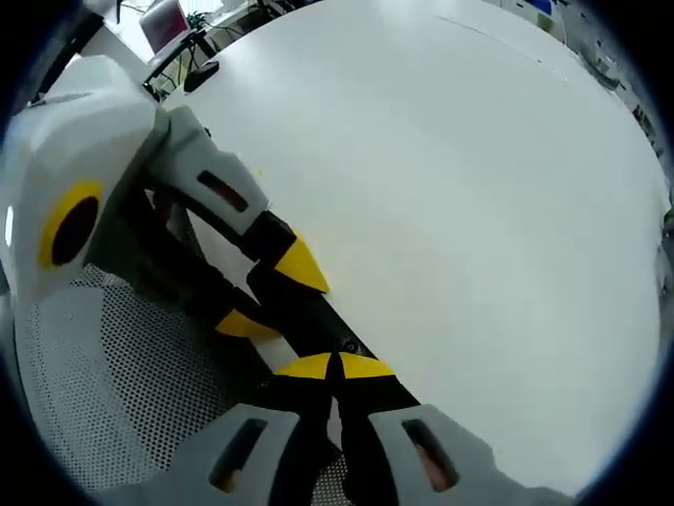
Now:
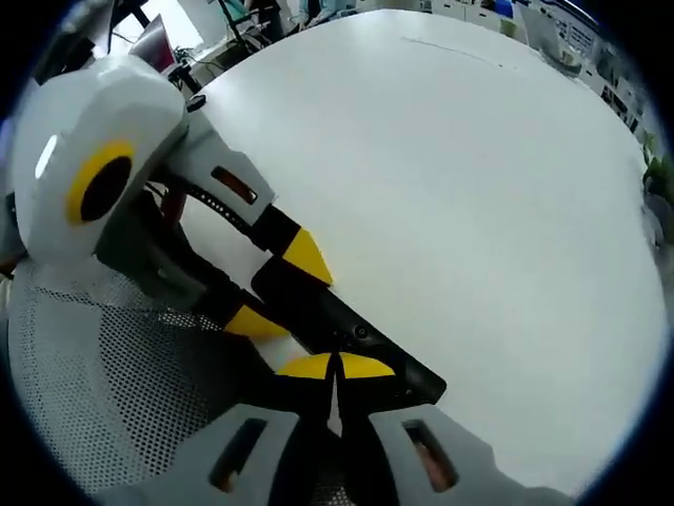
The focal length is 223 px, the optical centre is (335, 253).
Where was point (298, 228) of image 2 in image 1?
[293, 238]
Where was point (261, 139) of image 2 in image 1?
[272, 115]
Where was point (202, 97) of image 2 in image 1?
[215, 64]
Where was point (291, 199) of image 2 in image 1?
[296, 189]
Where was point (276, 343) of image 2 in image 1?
[273, 342]
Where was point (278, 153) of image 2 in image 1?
[288, 133]
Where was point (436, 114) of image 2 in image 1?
[468, 108]
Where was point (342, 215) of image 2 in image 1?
[350, 215]
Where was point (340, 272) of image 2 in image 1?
[341, 279]
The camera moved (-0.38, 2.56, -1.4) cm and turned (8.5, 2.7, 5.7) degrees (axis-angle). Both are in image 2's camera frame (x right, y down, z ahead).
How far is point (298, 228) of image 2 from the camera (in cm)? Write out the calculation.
In image 1: (293, 238)
Lens distortion: small
With the camera's turn undone = (293, 238) rotated by (-8.5, -2.7, -5.7) degrees = (282, 276)
Shift in y = 276 - 228 = 48 px
Pixels from centre = 276 - 253 = 23 px
Depth = (focal length * move down - pixels from centre * move ahead) / shift = (223 * 2.56 - 23 * (-1.4)) / 48 = (570.88 - (-32.2)) / 48 = 603.08 / 48 = 12.6 cm
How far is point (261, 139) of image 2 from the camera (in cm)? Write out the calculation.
In image 1: (272, 115)
Lens distortion: too large to triangulate
Depth by eye: about 23.9 cm
